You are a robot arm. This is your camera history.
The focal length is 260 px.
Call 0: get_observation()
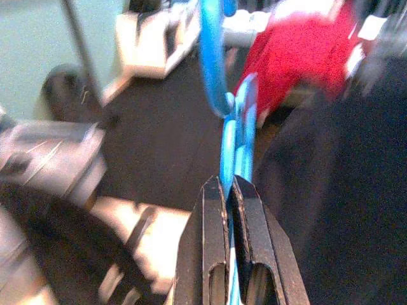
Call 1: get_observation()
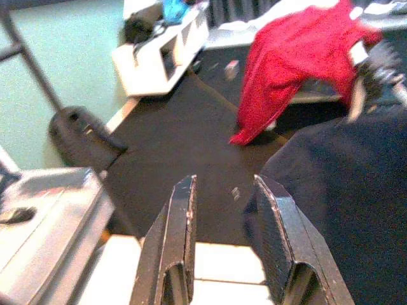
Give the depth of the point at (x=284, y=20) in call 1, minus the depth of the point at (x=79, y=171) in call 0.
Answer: 22.9 in
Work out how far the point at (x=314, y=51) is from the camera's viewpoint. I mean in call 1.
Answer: 44.6 in
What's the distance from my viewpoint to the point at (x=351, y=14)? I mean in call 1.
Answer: 51.9 in
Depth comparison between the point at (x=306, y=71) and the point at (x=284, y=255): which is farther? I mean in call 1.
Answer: The point at (x=306, y=71)
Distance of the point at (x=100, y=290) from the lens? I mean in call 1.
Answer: 37.0 in
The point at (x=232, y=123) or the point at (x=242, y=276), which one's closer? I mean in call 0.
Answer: The point at (x=242, y=276)
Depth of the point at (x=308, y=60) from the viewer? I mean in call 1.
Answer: 43.9 in
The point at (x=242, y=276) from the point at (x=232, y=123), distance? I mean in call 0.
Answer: 2.2 in
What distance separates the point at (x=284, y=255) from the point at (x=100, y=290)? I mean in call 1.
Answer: 42.2 in
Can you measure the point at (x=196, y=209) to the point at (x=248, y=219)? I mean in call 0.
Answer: 0.7 in
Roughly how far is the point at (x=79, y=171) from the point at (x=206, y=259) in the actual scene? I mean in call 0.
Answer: 35.6 in
